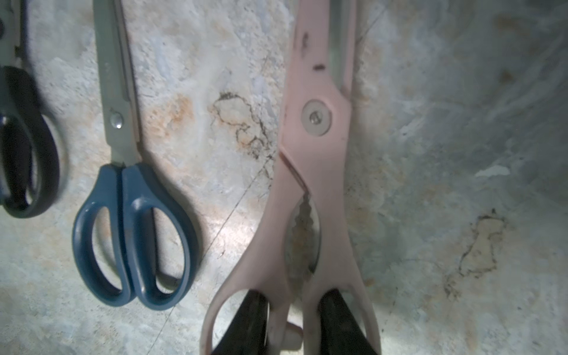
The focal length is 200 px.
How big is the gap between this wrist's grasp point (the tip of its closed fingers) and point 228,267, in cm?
3.4

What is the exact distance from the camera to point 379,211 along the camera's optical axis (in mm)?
91

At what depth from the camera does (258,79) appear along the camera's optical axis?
0.291 ft

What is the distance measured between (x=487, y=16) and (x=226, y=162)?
4.66 inches

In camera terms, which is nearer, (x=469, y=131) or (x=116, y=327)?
(x=469, y=131)

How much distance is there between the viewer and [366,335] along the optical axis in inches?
3.10

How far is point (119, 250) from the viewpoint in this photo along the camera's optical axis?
10.5cm

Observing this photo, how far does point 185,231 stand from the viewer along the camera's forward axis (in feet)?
0.330

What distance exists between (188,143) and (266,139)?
0.128 ft

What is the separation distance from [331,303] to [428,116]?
0.080 meters

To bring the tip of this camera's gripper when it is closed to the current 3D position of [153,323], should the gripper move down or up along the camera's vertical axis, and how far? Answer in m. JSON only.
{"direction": "down", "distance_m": 0.030}

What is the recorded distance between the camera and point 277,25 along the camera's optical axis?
0.277 feet

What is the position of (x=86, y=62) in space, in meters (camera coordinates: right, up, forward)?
(-0.098, 0.051, 0.097)

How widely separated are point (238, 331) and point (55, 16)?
15.4 centimetres

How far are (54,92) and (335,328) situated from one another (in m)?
0.164

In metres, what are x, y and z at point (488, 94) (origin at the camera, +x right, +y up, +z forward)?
(0.080, 0.030, 0.079)

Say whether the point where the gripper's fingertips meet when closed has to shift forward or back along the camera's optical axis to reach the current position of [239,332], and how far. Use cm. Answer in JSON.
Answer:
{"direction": "back", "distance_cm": 3.0}

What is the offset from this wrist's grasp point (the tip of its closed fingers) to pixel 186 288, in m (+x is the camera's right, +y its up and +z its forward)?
(-0.054, -0.005, 0.010)

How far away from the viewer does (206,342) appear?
0.085 metres

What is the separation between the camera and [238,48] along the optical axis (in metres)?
0.088

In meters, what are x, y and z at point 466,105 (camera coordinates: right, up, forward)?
(0.072, 0.026, 0.080)

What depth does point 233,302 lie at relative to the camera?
0.349ft

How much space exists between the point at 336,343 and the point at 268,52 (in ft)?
0.341

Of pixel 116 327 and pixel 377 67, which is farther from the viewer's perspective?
pixel 116 327
